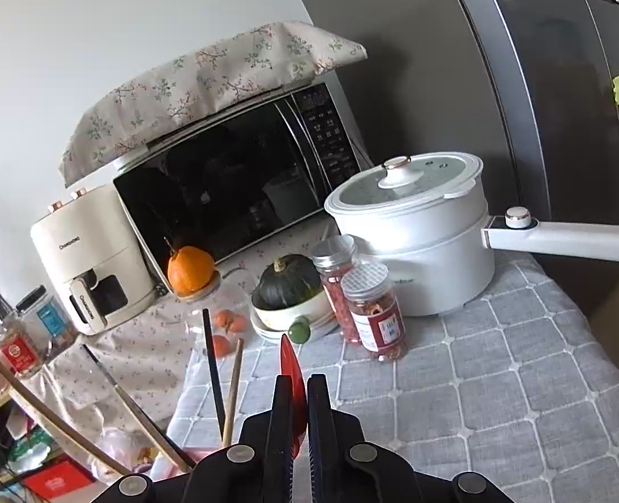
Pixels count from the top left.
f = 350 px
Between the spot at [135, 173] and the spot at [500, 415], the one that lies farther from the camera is the spot at [135, 173].
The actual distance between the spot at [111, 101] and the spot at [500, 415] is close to 725 mm.
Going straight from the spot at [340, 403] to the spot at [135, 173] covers 510 mm.
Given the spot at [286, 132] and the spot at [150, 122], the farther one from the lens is the spot at [286, 132].
